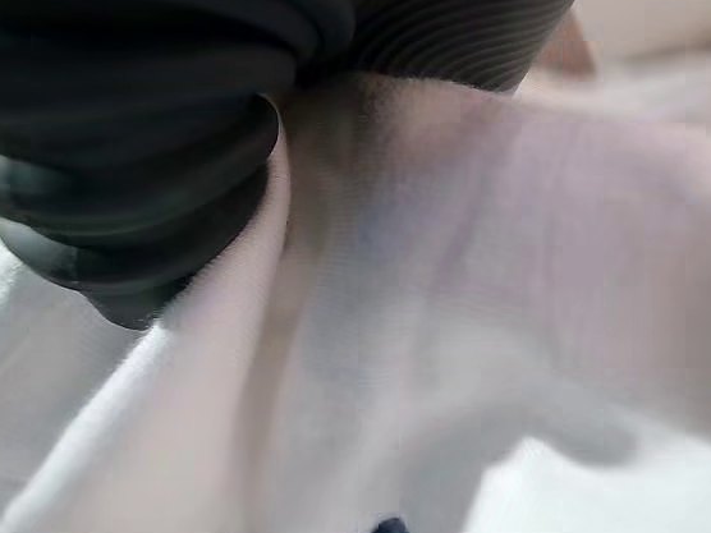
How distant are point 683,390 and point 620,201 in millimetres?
50

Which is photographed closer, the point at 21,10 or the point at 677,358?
the point at 21,10

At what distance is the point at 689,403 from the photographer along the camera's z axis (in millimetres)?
98

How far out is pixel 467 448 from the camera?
0.099 m

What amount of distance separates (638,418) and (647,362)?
0.015 meters

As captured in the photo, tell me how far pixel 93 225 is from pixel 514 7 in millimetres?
81

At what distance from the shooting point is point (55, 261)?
0.075 meters

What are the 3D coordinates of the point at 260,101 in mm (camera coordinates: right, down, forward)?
(-15, -26, 64)

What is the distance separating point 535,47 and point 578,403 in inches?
3.29

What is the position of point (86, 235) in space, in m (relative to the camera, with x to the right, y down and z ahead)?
(-0.045, -0.005, 0.065)

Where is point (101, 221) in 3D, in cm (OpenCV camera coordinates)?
(-4.2, -0.7, 6.4)

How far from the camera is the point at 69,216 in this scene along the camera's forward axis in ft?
0.204

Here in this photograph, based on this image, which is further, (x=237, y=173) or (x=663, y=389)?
(x=663, y=389)

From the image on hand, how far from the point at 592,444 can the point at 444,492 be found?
42 millimetres

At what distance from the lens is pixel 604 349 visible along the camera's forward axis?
0.346ft

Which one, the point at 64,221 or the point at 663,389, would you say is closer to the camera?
the point at 64,221

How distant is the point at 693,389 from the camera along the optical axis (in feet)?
0.319

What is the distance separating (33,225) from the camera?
66 mm

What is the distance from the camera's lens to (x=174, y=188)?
0.179 ft

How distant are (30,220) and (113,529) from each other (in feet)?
0.264

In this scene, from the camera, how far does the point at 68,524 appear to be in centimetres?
8.8
